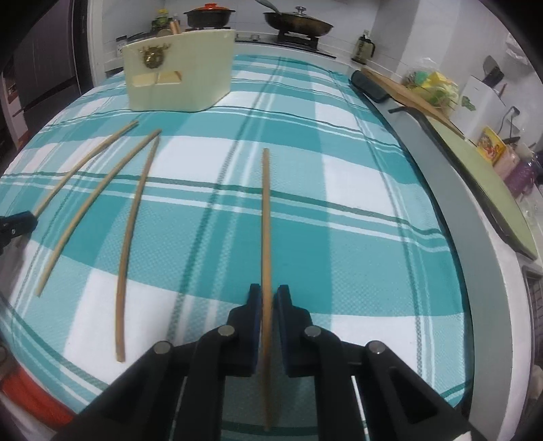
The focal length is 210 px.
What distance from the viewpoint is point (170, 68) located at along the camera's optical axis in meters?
0.188

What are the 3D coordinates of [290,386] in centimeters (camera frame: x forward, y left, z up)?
(9.6, -1.3, -8.7)

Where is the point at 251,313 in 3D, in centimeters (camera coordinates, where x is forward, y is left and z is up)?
(9.3, 0.8, -3.7)

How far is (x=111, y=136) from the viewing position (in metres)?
0.201

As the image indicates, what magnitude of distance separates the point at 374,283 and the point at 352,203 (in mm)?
78

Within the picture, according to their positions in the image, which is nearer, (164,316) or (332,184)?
(164,316)

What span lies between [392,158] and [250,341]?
11.82 inches

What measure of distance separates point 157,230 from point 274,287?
9.5cm

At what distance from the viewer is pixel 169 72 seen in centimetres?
19.3

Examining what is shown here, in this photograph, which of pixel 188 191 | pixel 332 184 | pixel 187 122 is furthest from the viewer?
pixel 187 122

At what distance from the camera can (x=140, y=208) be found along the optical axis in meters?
0.149

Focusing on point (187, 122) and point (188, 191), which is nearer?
point (188, 191)

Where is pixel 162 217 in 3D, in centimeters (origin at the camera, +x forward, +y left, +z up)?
(14.8, 8.2, 1.4)

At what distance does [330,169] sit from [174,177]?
156mm

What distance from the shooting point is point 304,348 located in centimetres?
7.4

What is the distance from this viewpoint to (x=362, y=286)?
0.450ft

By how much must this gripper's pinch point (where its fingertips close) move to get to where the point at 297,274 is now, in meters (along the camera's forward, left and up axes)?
(0.008, -0.018, 0.010)

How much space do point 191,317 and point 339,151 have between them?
0.234 meters

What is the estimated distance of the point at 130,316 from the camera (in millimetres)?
103

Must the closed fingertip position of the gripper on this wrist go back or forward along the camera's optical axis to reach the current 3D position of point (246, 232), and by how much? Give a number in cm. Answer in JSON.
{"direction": "forward", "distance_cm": 2.1}

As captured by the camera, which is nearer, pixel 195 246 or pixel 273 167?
pixel 195 246

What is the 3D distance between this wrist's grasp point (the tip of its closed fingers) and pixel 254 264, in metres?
0.021

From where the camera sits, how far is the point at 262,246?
0.146m

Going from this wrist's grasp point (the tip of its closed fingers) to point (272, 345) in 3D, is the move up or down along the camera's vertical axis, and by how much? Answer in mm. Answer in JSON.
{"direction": "down", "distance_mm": 28}

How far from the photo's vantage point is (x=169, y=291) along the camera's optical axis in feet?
0.387

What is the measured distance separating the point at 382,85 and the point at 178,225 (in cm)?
47.9

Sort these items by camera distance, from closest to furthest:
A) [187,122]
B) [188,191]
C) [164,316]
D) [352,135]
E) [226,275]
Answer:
[164,316] → [226,275] → [188,191] → [187,122] → [352,135]
